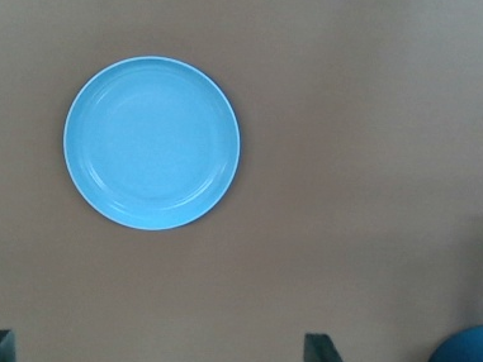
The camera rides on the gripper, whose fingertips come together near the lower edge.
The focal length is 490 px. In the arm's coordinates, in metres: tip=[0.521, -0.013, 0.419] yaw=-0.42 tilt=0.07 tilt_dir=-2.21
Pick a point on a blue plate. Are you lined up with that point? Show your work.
Blue plate: pixel (150, 127)
Going straight down, the gripper lands at: (189, 154)
Offset right in the image ≈ -0.044 m
Offset up in the image ≈ 0.032 m
Image right, in the arm's axes = (cos(yaw), sin(yaw)) = (cos(-0.42), sin(-0.42)) = (0.913, -0.408)
Image up, in the arm's axes = (-sin(yaw), cos(yaw)) = (0.408, 0.913)
Move = offset right × image right + offset up × image up = -0.044 × (0.913, -0.408) + 0.032 × (0.408, 0.913) = (-0.027, 0.047) m
Goal = tip + move = (0.521, -0.013) + (-0.027, 0.047) = (0.494, 0.034) m
Distance to move = √((-0.027)² + 0.047²) = 0.054 m
Lined up (within 0.02 m)? 0.054 ≥ 0.02, so no
